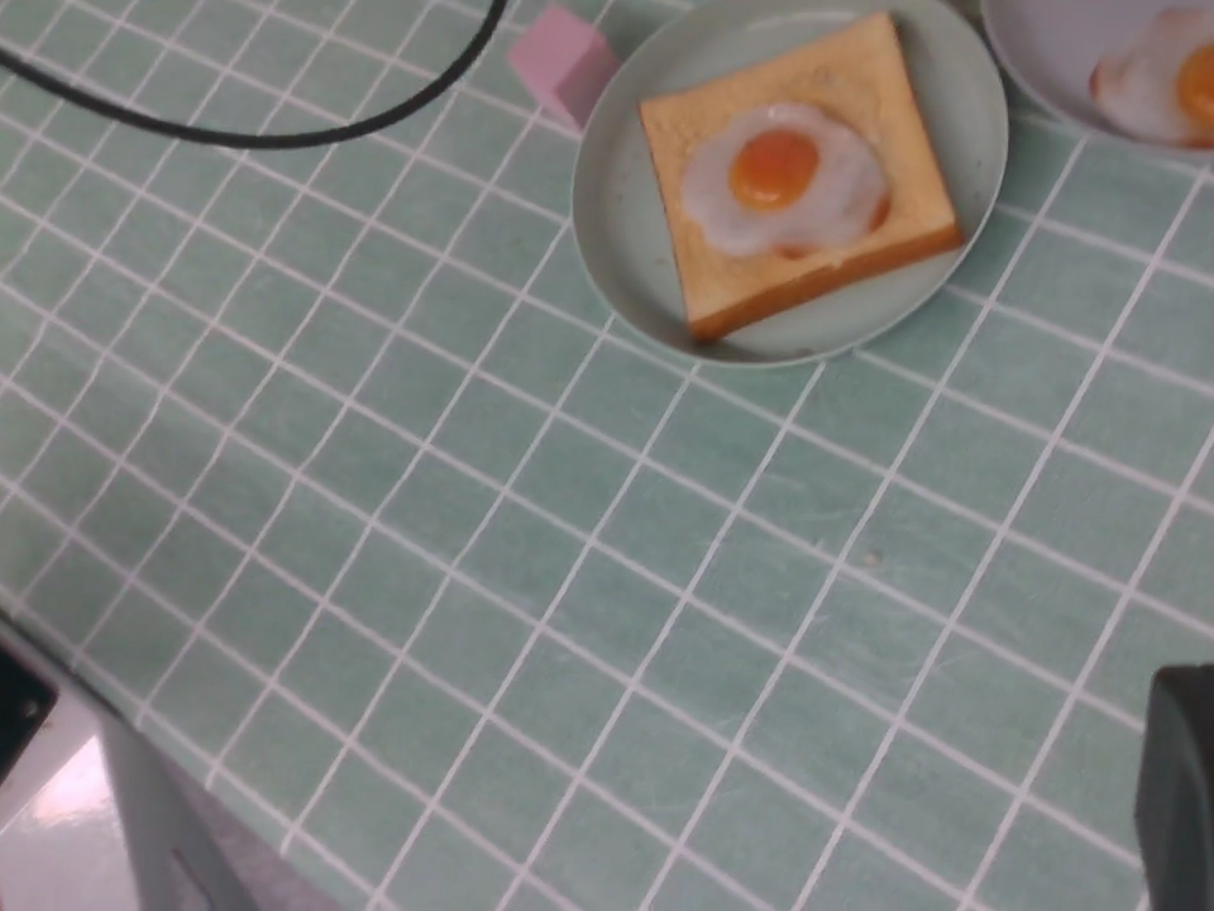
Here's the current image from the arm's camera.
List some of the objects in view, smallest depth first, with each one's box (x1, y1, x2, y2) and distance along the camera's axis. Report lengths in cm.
1. fried egg: [680, 102, 889, 257], 46.2 cm
2. bread slice: [640, 13, 964, 342], 48.0 cm
3. pink block: [508, 4, 620, 130], 51.1 cm
4. green plate: [573, 0, 1009, 367], 51.3 cm

